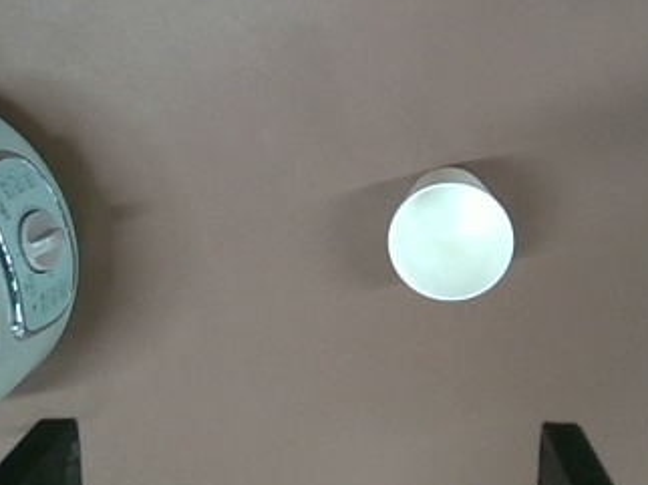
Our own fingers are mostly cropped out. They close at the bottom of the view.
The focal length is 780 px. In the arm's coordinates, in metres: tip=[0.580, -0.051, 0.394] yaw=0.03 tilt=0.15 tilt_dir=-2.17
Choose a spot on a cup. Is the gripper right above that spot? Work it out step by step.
Cup: at (447, 232)
Where the gripper would land: (393, 140)
Offset right in the image ~ 0.037 m
Offset up in the image ~ -0.043 m
Image right, in the arm's axes = (cos(yaw), sin(yaw)) = (cos(0.03), sin(0.03)) = (1.000, 0.030)
Image up, in the arm's axes = (-sin(yaw), cos(yaw)) = (-0.030, 1.000)
Move = offset right * image right + offset up * image up = 0.037 * (1.000, 0.030) + (-0.043) * (-0.030, 1.000) = (0.038, -0.042) m
New position = tip + move = (0.580, -0.051) + (0.038, -0.042) = (0.618, -0.093) m
Distance to move = sqrt(0.038**2 + (-0.042)**2) = 0.057 m
Lined up (within 0.02 m)? 0.057 >= 0.02, so no
